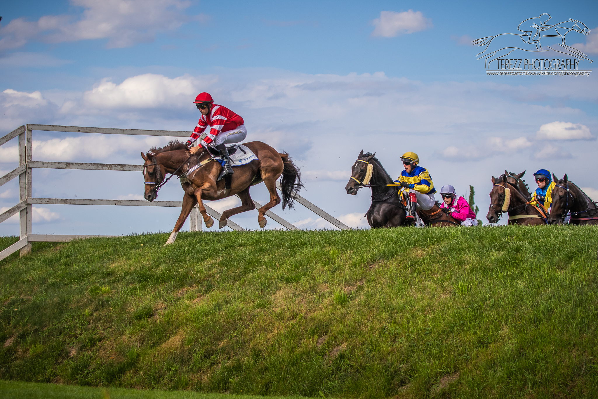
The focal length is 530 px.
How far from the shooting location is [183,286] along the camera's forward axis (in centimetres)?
1002

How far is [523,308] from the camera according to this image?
6902 mm

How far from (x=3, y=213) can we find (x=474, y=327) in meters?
12.5

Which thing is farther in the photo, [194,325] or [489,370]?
[194,325]

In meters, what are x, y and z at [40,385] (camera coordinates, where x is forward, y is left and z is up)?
(7.27, 3.57, -2.57)

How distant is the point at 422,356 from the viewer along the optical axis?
21.6 feet

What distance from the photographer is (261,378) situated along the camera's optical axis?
7152mm

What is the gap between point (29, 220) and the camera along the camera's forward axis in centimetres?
1452

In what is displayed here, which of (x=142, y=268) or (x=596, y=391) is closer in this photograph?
(x=596, y=391)

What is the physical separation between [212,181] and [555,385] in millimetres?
8983

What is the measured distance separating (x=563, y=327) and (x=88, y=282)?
349 inches

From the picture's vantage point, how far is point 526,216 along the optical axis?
13.6 m

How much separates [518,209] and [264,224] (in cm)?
667

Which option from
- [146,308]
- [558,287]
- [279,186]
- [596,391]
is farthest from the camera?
[279,186]

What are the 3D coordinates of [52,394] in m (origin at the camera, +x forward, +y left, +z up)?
(5.98, 2.79, -2.20)

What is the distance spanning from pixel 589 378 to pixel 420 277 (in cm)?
293

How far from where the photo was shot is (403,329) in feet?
23.2

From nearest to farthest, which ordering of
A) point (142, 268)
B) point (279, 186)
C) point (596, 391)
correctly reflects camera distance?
point (596, 391)
point (142, 268)
point (279, 186)

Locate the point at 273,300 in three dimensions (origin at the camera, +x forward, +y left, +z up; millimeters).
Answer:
(8531, 418, -1625)

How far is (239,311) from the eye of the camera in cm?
838

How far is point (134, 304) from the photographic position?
955 cm

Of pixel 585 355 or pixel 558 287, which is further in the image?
pixel 558 287

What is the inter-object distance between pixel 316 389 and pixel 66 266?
8.12 metres
